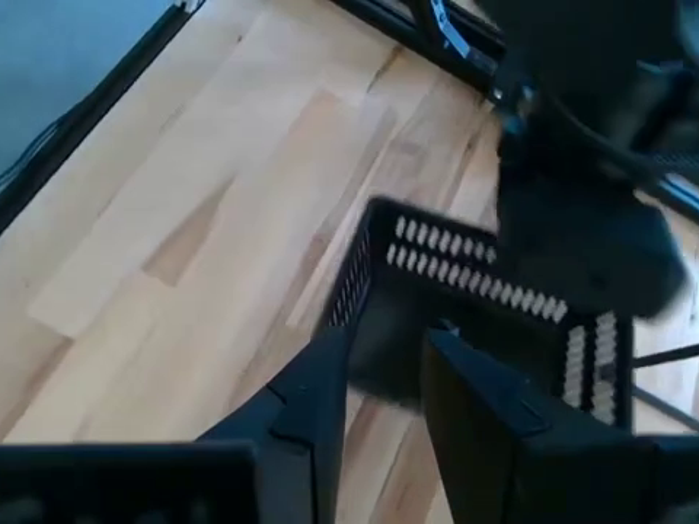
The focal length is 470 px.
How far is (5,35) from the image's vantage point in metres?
1.100

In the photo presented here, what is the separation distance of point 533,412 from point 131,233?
1.261ft

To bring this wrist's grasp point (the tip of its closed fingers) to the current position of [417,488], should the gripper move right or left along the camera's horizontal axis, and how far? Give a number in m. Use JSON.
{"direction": "right", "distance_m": 0.047}

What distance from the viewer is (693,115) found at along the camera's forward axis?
18.6cm

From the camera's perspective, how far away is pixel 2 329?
1.115 feet

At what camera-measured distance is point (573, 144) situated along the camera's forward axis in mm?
198

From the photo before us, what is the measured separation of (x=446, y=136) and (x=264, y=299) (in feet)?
0.866

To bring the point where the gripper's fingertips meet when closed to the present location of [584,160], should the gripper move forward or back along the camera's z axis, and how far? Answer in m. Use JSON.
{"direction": "forward", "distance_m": 0.092}

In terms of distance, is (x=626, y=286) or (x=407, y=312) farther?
(x=407, y=312)

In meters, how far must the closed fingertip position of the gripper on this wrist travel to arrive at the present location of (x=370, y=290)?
0.301

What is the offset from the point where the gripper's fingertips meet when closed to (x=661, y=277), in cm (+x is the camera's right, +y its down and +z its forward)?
(9.7, -1.4, 5.1)

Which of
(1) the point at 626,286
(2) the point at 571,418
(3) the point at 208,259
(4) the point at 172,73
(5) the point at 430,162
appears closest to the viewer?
(2) the point at 571,418

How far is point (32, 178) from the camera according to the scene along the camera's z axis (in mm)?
376

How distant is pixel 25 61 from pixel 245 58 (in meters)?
0.932

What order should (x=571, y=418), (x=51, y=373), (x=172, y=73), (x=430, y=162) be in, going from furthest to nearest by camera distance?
(x=430, y=162) > (x=172, y=73) > (x=51, y=373) > (x=571, y=418)

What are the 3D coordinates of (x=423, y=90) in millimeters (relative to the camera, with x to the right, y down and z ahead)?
(80, -187, 517)

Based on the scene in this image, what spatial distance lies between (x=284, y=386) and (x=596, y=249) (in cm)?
13.2

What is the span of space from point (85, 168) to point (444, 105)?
363 mm

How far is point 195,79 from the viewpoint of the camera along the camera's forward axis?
1.466ft

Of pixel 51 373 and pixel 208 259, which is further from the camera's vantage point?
pixel 208 259

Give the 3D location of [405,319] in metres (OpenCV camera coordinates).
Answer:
(0.049, 0.050, 0.412)

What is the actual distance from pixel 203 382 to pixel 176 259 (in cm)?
10.3

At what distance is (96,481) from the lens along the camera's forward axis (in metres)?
0.034

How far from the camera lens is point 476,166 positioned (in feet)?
1.656

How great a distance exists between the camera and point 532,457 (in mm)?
58

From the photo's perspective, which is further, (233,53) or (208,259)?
(233,53)

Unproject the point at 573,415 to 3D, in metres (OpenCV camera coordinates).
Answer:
(0.031, 0.021, 0.065)
